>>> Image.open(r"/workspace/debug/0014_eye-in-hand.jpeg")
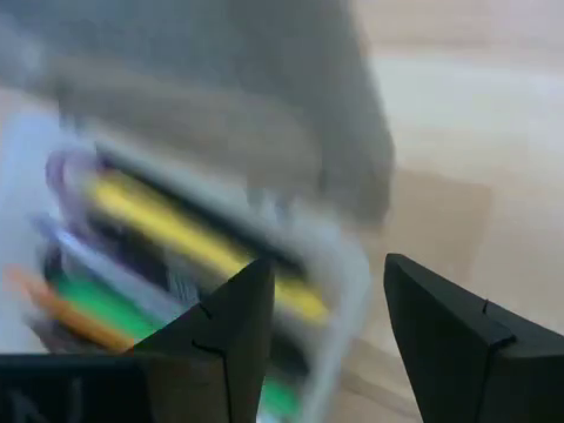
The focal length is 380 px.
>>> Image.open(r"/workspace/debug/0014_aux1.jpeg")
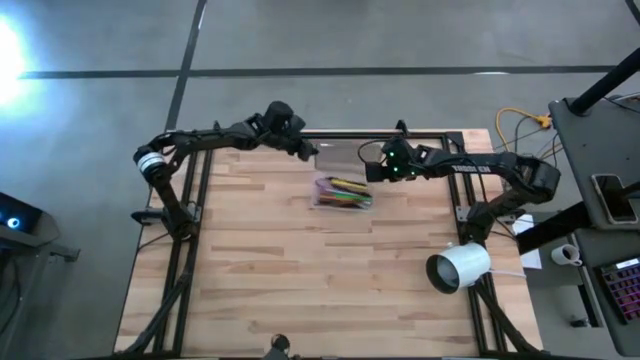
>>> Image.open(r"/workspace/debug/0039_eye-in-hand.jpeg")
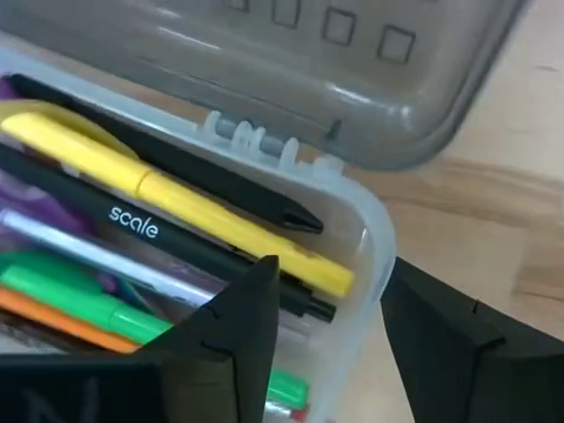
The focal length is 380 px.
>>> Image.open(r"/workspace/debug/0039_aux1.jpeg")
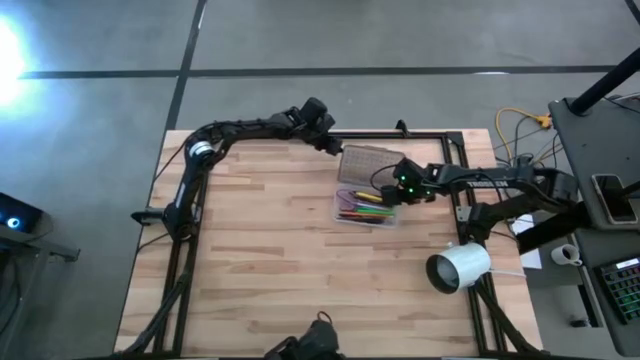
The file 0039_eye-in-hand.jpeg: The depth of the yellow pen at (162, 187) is 11.7cm.
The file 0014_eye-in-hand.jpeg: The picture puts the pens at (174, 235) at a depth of 19.4cm.
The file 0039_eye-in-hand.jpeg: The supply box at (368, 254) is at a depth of 12.3cm.
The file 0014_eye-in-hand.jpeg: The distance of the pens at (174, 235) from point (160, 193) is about 2.5cm.
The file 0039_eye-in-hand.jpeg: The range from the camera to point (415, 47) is 10.8cm.
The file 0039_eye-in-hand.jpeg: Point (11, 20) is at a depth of 14.2cm.
